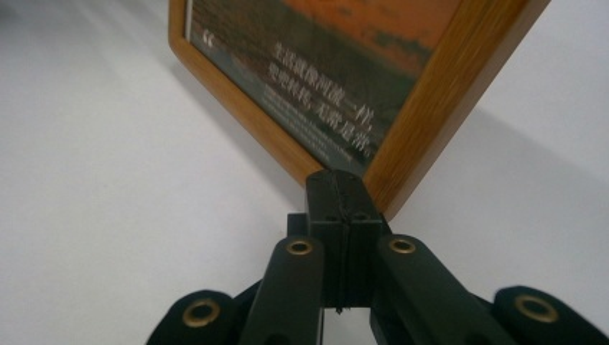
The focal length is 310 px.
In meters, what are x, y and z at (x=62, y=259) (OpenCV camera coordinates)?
(-0.101, 0.036, 0.130)

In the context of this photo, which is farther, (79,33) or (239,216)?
(79,33)

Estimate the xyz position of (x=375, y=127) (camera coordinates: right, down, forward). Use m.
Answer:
(0.026, -0.016, 0.111)

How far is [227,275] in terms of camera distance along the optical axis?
0.125m

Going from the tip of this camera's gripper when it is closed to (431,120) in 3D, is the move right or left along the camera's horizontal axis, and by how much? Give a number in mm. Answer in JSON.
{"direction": "right", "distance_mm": 31}

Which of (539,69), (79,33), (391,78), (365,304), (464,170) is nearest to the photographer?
(365,304)

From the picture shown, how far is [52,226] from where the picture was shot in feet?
0.454

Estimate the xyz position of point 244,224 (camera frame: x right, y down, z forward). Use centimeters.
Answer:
(-2.6, 2.3, 13.7)

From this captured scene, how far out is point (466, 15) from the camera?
0.267 feet

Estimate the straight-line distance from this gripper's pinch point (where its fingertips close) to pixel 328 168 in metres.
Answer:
0.018

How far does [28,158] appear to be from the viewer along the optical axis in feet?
0.525

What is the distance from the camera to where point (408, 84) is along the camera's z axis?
0.099 m

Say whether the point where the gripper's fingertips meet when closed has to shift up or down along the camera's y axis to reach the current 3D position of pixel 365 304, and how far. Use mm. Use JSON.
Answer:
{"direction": "down", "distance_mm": 24}

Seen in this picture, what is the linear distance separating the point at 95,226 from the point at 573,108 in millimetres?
252

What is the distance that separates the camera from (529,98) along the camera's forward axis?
0.176 meters

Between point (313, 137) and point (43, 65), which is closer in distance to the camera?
point (313, 137)

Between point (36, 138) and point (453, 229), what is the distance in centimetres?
21.6

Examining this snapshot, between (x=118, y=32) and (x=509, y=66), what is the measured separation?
0.263 metres

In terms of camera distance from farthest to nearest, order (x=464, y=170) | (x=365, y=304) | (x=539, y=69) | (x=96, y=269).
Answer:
(x=539, y=69) → (x=464, y=170) → (x=96, y=269) → (x=365, y=304)

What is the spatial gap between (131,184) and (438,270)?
14.2 centimetres

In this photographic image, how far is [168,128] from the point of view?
169 millimetres

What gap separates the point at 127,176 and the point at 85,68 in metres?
0.099

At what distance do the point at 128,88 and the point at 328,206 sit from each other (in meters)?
0.167

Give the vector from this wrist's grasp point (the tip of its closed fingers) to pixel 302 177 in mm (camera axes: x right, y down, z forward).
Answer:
(-9, -6, 23)

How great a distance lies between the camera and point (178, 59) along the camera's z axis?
20.2 centimetres

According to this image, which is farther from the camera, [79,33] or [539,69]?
[79,33]

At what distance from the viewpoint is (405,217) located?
13.8cm
